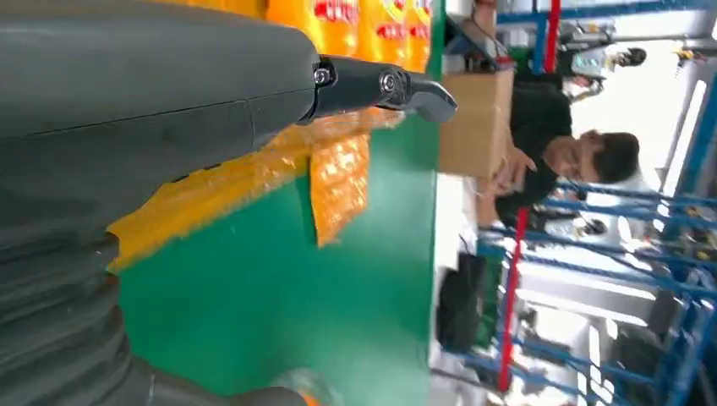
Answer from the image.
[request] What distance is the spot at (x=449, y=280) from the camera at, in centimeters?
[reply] Approximately 100 cm
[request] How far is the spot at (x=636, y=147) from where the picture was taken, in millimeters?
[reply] Approximately 1150 mm
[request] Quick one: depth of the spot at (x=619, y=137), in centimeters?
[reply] Approximately 117 cm
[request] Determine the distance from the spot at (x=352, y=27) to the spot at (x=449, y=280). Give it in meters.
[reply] Approximately 0.80 m
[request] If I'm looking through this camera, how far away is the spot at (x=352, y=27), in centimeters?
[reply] Approximately 34 cm
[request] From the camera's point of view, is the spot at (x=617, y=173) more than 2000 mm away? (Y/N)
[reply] N
